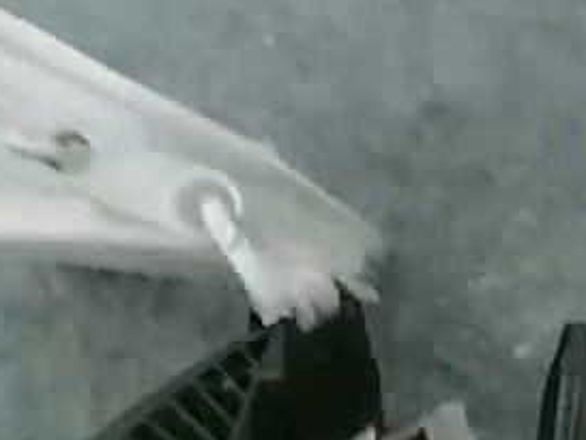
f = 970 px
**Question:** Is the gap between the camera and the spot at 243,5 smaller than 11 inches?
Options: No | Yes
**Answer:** No

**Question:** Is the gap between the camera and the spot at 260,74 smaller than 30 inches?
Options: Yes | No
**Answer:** Yes

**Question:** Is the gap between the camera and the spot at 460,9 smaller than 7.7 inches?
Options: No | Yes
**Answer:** No

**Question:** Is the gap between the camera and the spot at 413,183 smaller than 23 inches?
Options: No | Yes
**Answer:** Yes

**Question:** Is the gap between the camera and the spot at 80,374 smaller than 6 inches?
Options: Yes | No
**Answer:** No

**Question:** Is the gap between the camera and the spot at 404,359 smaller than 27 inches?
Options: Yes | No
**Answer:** Yes

